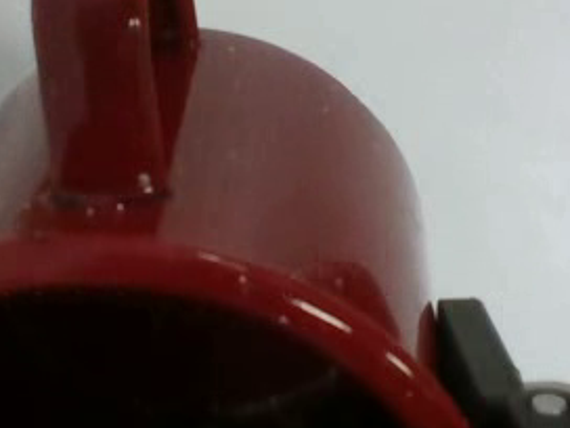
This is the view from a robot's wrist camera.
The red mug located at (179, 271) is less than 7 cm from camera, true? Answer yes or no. No
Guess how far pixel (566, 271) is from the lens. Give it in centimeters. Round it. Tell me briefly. The distance from the camera to pixel (566, 271) is 36 cm.
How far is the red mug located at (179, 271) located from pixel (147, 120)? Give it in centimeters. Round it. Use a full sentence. The Euclidean distance from the red mug located at (179, 271) to pixel (147, 120) measures 2 cm.
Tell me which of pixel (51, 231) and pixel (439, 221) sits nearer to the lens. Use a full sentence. In this photo, of pixel (51, 231) and pixel (439, 221), the one closer to the camera is pixel (51, 231).
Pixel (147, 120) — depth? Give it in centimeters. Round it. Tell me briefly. Along the camera's viewing axis, pixel (147, 120) is 14 cm out.
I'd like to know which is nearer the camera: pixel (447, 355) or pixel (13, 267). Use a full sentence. Measured from the camera, the closer of pixel (447, 355) and pixel (13, 267) is pixel (13, 267).
